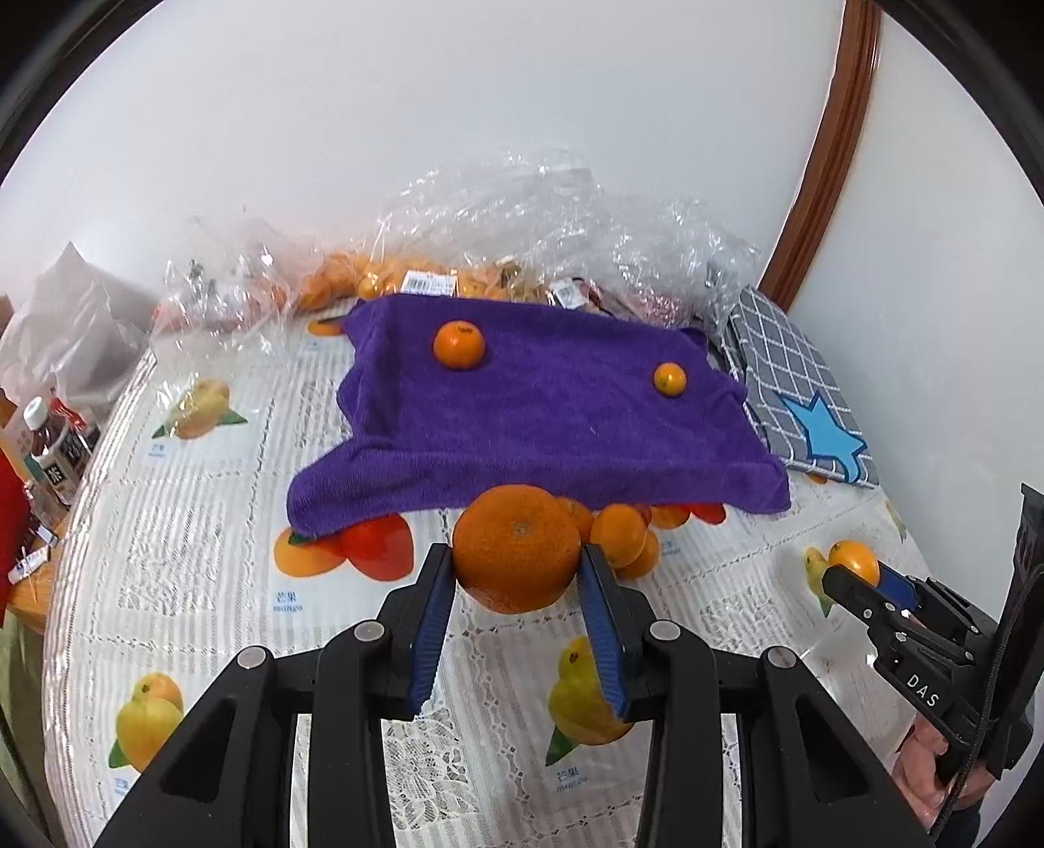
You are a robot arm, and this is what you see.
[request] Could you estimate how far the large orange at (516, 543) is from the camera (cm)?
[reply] 11 centimetres.
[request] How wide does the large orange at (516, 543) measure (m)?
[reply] 0.04 metres.
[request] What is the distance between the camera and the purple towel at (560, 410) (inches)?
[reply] 13 inches.
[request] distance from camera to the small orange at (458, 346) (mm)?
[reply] 315 millimetres.
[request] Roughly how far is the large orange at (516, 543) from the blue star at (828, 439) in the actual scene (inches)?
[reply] 18 inches.
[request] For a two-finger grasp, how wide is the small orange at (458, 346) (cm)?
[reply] 4 centimetres.
